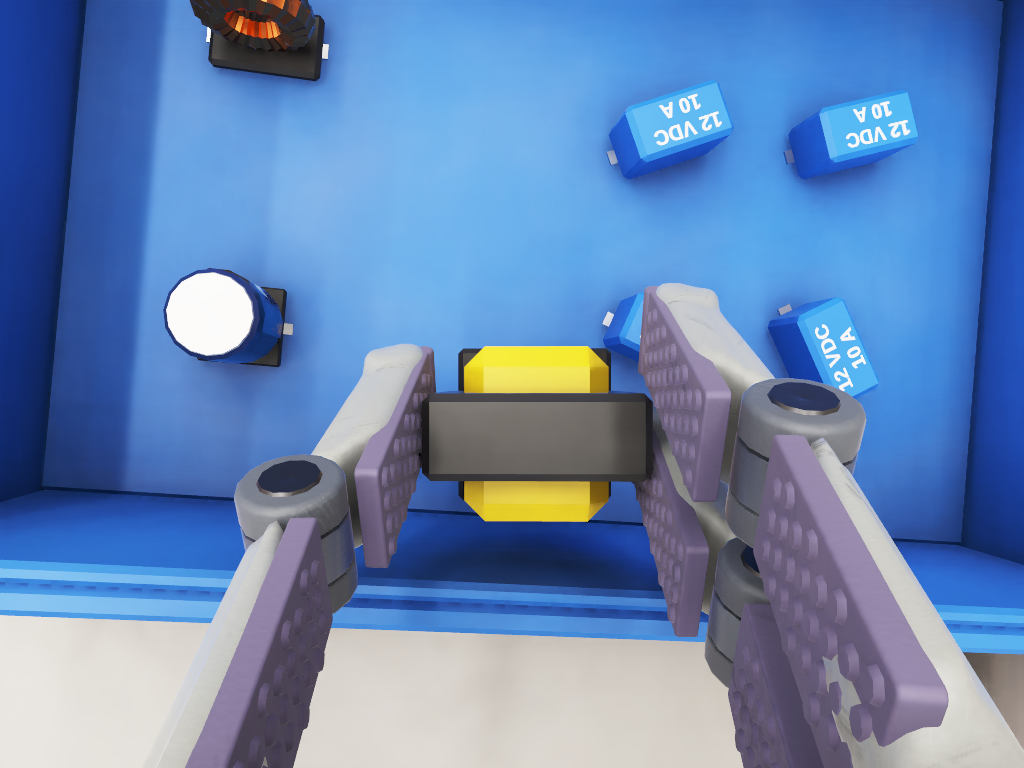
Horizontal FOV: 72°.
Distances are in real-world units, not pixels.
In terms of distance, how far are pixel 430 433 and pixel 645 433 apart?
3.9 cm

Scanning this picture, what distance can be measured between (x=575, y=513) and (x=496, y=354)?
0.112 ft

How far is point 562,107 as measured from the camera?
210 millimetres

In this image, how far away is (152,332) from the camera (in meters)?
0.19

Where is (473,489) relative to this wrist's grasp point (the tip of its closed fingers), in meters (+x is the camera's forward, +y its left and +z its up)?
(0.004, 0.012, -0.012)

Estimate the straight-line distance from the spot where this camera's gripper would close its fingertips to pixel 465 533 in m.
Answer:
0.06

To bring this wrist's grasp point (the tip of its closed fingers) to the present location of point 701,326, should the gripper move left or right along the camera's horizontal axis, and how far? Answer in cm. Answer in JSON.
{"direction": "right", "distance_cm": 2.6}

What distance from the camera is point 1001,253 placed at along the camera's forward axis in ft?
0.73

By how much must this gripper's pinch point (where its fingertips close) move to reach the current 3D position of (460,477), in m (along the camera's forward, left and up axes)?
(-0.003, 0.014, -0.009)

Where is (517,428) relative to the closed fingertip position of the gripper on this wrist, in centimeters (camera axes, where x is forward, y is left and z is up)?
(-0.4, 0.3, 0.0)

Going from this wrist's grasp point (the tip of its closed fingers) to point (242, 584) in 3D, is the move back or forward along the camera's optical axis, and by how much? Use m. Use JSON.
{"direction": "back", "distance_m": 0.051}

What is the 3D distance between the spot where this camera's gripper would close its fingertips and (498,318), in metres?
0.08

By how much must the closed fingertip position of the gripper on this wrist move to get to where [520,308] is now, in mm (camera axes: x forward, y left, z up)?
(78, 2, 31)

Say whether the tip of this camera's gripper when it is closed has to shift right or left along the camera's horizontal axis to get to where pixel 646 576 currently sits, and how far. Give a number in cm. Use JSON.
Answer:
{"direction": "right", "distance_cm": 2.5}

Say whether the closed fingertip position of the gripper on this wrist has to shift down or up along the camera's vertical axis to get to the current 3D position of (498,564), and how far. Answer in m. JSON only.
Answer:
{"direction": "down", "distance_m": 0.031}

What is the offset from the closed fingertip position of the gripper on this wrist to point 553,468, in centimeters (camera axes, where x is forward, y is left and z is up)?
(-0.4, -0.3, -0.7)

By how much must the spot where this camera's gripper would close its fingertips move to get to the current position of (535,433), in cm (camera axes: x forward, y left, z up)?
(-0.4, 0.0, -0.1)

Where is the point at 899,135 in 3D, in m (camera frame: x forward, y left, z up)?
(0.203, -0.112, 0.072)

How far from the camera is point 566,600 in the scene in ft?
0.45

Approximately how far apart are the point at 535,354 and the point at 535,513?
3.1 centimetres
